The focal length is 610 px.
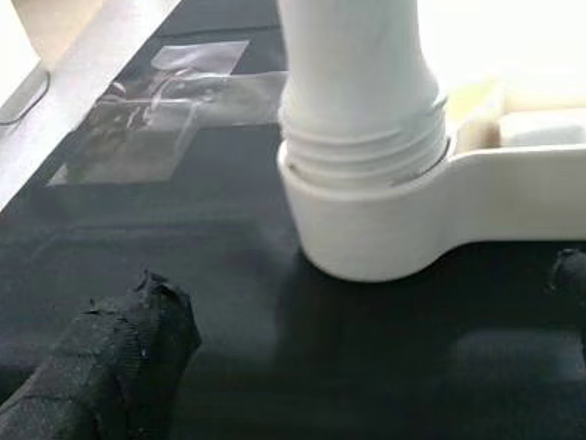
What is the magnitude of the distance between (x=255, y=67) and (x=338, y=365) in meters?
0.236

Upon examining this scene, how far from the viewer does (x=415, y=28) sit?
17.3 cm

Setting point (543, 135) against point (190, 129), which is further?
point (190, 129)

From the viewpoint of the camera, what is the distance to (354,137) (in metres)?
0.179

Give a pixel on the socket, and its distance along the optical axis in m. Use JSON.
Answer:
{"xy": [376, 218], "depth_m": 0.192}

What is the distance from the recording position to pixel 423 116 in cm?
18.0

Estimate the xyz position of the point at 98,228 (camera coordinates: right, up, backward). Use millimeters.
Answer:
(-82, -4, -265)

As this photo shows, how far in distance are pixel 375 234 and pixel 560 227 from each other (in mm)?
68

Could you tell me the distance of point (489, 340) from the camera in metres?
0.182

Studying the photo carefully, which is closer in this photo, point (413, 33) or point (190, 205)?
point (413, 33)

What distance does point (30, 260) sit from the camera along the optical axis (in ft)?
0.833

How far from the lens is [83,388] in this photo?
0.227 ft

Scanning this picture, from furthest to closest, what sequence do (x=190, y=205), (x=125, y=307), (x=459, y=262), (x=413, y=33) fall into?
(x=190, y=205), (x=459, y=262), (x=413, y=33), (x=125, y=307)

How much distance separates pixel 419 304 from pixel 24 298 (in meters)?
0.148

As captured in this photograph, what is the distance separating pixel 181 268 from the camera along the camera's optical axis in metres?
0.235

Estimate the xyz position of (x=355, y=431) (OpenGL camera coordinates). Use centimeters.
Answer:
(2.0, -6.6, -18.5)

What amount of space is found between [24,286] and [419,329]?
152 millimetres

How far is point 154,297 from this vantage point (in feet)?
0.299
